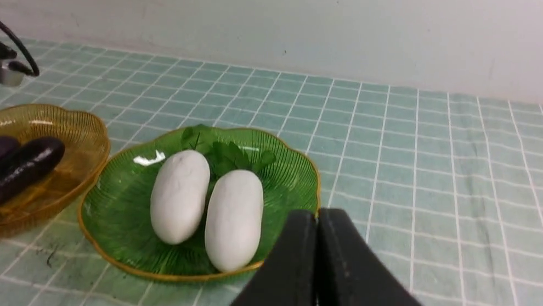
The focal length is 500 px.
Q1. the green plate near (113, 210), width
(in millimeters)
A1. 250 millimeters

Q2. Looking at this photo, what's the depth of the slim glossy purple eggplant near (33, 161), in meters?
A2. 0.594 meters

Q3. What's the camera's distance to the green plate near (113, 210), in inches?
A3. 21.7 inches

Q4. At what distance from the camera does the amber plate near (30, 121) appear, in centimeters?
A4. 66.9 centimeters

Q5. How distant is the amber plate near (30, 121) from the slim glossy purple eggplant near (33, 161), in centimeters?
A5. 9.9 centimeters

